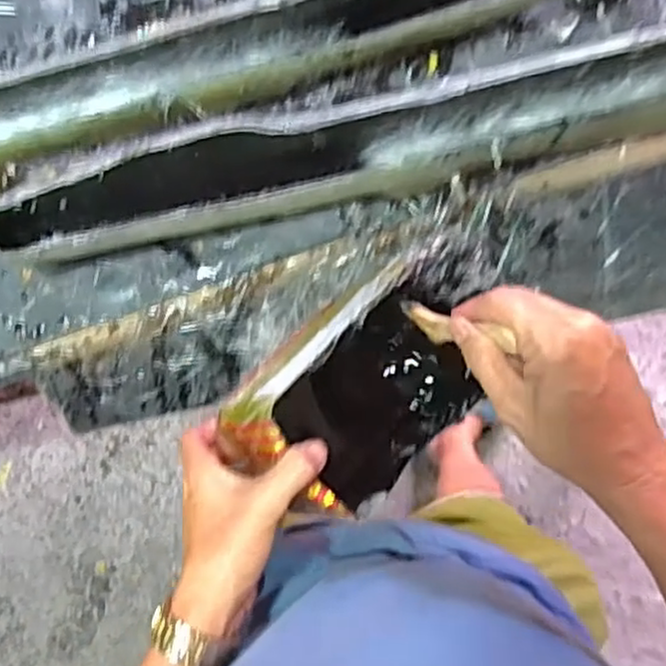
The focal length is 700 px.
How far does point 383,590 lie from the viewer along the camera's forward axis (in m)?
0.429

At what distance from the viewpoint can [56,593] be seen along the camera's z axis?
129.6cm

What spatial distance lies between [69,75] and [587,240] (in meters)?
0.423

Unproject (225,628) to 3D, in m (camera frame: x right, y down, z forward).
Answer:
(-0.061, 0.168, 0.379)

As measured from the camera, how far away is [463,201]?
0.585 m

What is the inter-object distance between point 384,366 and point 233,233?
177mm

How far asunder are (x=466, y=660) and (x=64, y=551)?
1155 millimetres

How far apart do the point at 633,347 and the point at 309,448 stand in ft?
3.741

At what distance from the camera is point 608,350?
1.259 ft

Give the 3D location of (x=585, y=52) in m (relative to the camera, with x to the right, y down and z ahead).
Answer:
(0.153, -0.173, 0.483)

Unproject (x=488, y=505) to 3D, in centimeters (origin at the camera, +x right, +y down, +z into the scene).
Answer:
(16.3, 18.7, 76.8)

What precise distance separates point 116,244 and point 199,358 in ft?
0.424

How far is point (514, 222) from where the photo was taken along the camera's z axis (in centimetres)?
60.6

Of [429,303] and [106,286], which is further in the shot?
[106,286]

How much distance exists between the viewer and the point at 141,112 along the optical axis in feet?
1.790

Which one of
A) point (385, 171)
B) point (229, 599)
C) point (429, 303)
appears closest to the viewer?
point (229, 599)

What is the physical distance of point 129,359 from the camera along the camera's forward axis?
1.978 feet

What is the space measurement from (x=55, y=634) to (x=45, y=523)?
0.233 metres

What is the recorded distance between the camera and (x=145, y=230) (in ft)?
1.723

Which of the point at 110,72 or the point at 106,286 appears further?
the point at 106,286

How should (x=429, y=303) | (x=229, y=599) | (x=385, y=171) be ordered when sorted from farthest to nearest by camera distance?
1. (x=385, y=171)
2. (x=429, y=303)
3. (x=229, y=599)

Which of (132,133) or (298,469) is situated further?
(132,133)

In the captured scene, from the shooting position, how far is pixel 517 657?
0.365 metres
